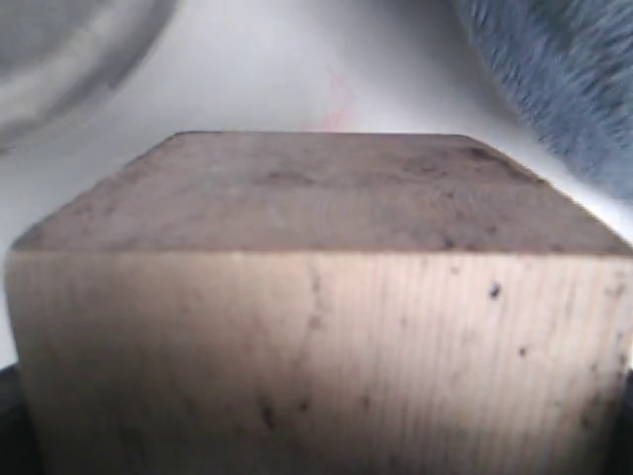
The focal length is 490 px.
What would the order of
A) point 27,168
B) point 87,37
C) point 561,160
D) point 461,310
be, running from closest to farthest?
point 461,310, point 561,160, point 87,37, point 27,168

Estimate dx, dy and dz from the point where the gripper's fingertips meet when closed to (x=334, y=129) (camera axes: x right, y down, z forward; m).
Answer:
(0.006, -0.068, 0.069)

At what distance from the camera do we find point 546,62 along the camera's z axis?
11.0cm

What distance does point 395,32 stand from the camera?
177 mm

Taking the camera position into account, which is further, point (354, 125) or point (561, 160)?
point (354, 125)

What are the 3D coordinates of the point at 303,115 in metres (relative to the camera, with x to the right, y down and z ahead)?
(-0.005, -0.039, 0.188)

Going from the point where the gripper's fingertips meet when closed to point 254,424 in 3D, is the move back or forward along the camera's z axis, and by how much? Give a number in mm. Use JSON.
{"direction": "back", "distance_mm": 65}

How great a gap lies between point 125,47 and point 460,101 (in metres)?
0.124

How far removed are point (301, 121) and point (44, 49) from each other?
0.319 feet

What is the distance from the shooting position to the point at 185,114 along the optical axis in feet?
0.620

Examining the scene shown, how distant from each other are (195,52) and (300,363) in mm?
157

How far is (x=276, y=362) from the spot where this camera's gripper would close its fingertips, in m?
0.070

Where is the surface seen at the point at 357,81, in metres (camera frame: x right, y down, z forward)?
(0.016, -0.051, 0.183)

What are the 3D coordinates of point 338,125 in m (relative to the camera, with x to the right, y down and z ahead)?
(0.009, -0.036, 0.188)

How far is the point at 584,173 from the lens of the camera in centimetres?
13.1

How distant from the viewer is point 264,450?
55 millimetres

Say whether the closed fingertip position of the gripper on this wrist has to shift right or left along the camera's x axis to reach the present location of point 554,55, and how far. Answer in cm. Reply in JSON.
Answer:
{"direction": "right", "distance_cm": 5.1}

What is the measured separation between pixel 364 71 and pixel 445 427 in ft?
0.489

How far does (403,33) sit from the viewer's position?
177mm

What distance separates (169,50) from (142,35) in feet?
0.036

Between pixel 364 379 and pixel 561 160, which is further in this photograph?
pixel 561 160

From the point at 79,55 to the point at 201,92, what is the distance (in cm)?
4.4

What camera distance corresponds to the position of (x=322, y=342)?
0.169 feet

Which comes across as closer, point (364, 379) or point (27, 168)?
point (364, 379)

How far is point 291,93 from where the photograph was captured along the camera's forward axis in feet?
0.609

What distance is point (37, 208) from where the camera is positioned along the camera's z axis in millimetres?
202

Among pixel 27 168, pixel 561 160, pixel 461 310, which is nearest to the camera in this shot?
pixel 461 310
